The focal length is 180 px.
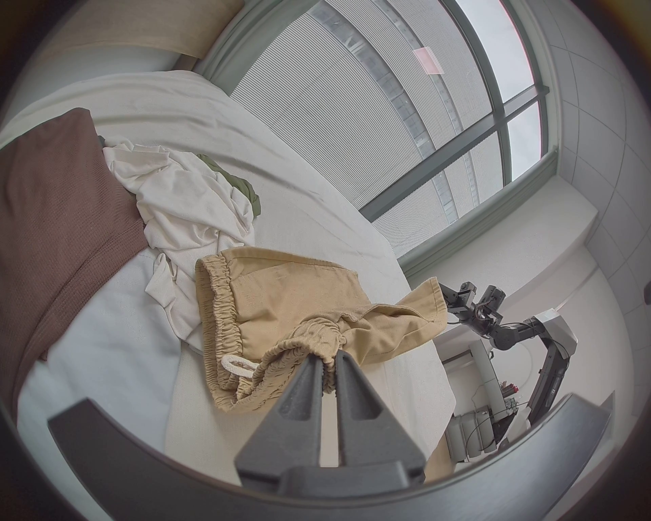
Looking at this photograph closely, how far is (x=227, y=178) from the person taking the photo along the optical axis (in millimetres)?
281

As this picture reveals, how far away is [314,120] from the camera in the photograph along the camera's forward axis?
0.929 meters

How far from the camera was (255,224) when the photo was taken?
328mm

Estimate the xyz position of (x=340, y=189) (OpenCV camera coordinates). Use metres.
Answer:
(0.123, -0.559, 1.329)

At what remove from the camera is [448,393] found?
2.287 feet

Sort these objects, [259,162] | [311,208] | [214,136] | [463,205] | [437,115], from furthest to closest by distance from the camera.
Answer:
[463,205]
[437,115]
[311,208]
[259,162]
[214,136]

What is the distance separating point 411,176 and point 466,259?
1.204 m

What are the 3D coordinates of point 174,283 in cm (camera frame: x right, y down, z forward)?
(-14.9, 2.3, 14.1)

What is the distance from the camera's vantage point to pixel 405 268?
6.007ft

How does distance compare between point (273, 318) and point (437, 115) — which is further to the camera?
point (437, 115)

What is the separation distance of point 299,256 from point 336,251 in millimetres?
231

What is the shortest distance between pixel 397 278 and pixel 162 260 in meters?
1.132

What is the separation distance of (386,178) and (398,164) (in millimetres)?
153

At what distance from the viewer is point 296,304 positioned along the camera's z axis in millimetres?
300

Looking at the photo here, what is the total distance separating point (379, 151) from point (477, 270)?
1630mm

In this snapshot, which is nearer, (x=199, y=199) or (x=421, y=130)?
(x=199, y=199)

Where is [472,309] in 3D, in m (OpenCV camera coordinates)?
(0.373, 0.124, 0.353)

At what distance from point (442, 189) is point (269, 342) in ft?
5.813

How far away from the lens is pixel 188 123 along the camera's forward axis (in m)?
0.298

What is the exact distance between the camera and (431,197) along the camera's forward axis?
54.56 inches

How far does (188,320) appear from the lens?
140mm

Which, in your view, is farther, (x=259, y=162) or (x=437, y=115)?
(x=437, y=115)

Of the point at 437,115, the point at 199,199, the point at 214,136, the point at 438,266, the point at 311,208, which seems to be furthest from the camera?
the point at 438,266
